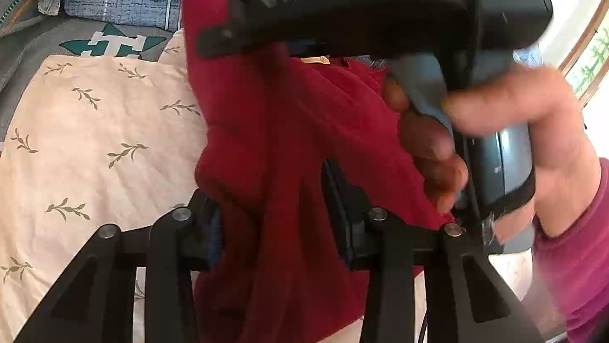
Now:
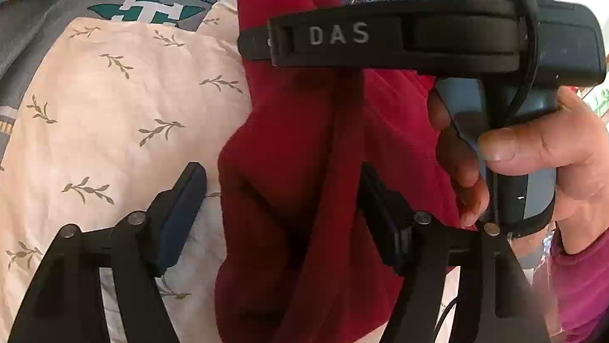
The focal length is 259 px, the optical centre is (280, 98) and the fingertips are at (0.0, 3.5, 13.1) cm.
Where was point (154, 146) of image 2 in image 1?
[121, 167]
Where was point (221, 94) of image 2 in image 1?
[180, 117]
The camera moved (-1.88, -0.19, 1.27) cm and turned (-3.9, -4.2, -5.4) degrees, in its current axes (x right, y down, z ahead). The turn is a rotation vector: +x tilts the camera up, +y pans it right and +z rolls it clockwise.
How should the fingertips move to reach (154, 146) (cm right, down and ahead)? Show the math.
Match in image 1: (121, 167)
Lens distortion: too large to triangulate
Depth by eye: about 11.6 cm
Right of the camera: about -6.2 cm
Down from the camera: about 2.4 cm
Offset = (right, down, depth) - fingertips = (-6.2, 2.4, 11.6) - (0.0, 3.5, 13.1) = (-6.2, -1.1, -1.5) cm
Is that point where the fingertips would close? no
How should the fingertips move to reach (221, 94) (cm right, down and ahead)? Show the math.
Match in image 1: (180, 117)
Lens distortion: too large to triangulate
Depth by eye: about 15.5 cm
Right of the camera = (x - centre x) * depth / focal length = (221 - 280) * 15.5 / 259 = -3.5 cm
Down from the camera = (y - centre y) * depth / focal length = (94 - 98) * 15.5 / 259 = -0.2 cm
Offset = (right, down, depth) - fingertips = (-3.5, -0.2, 15.5) - (0.0, 3.5, 13.1) = (-3.5, -3.7, 2.4) cm
Is that point where the fingertips would close? no
